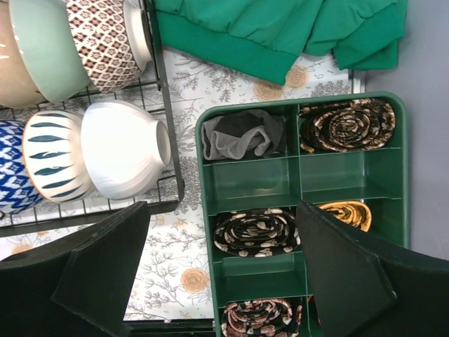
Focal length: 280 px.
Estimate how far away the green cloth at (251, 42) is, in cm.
34.7
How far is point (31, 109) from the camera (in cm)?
38.8
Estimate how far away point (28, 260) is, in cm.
6.9
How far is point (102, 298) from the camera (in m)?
0.093
